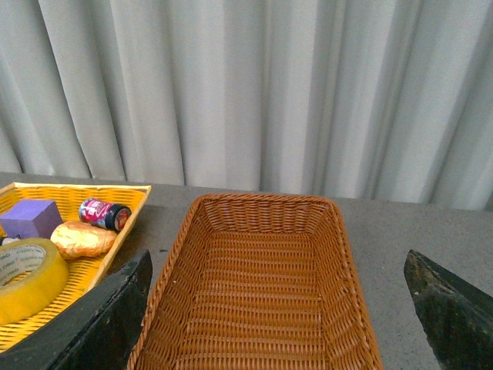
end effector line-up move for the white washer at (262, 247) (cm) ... not in frame
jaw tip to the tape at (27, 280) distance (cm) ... 42.1
